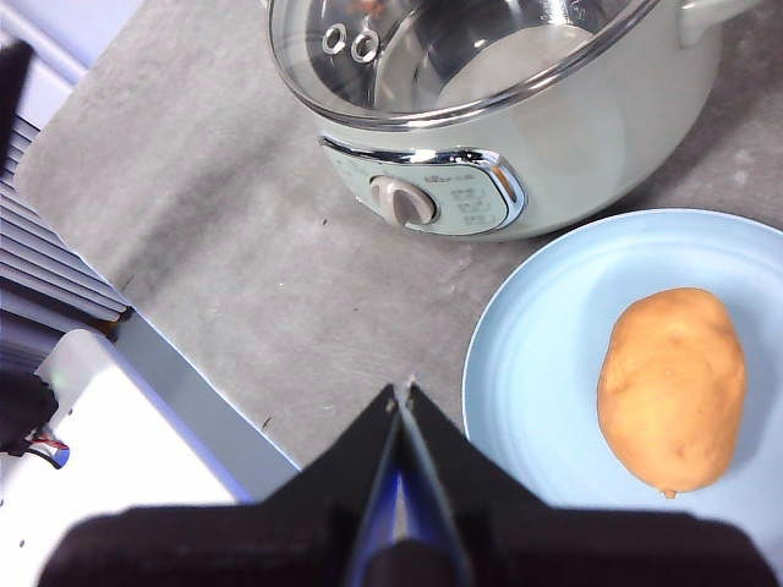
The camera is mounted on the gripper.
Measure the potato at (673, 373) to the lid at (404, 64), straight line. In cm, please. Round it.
28 cm
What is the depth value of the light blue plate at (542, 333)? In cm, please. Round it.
33 cm
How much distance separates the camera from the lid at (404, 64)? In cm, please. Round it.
40 cm
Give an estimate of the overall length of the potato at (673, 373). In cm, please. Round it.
9 cm
